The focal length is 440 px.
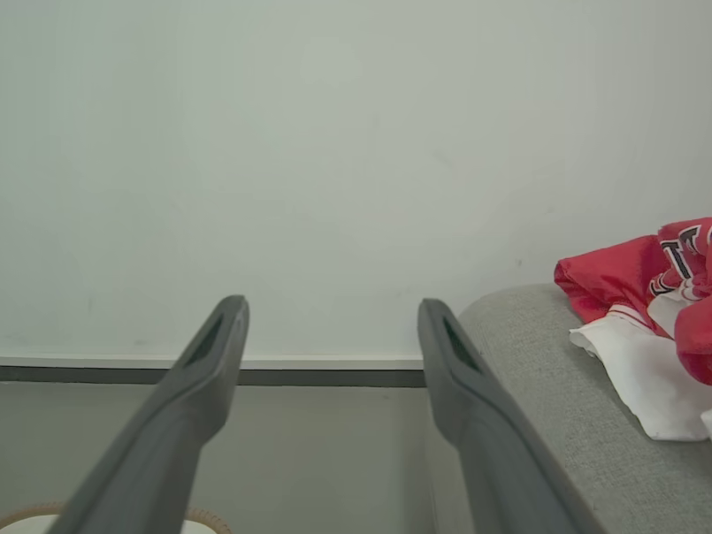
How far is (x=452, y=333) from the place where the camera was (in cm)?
9.5

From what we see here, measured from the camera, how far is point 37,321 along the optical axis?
798 mm

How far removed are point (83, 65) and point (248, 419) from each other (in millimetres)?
624

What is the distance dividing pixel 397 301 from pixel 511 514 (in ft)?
2.266

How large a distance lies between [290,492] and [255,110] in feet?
1.868

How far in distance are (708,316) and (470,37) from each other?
18.56 inches

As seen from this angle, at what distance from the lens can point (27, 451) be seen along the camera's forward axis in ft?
2.285

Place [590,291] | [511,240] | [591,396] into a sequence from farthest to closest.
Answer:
1. [511,240]
2. [590,291]
3. [591,396]

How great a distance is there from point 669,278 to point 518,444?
1.157ft

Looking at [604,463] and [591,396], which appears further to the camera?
[591,396]

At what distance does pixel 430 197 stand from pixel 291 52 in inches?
11.27

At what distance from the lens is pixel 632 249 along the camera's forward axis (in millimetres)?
390

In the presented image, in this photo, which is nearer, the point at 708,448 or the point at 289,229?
the point at 708,448

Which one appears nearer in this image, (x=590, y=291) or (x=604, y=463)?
(x=604, y=463)

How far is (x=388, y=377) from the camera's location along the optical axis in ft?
2.667

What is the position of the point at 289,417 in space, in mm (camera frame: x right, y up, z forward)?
(-122, -275, 767)

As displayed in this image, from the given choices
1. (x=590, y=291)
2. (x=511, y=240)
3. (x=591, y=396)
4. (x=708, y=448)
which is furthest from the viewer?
(x=511, y=240)

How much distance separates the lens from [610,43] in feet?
1.885

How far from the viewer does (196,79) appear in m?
0.614

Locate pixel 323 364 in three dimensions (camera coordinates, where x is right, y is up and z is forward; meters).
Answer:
(-0.063, -0.184, 0.801)

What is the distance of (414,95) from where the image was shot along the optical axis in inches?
24.12

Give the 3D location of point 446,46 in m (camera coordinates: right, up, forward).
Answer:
(0.119, 0.293, 0.586)

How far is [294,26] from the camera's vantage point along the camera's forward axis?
582 millimetres
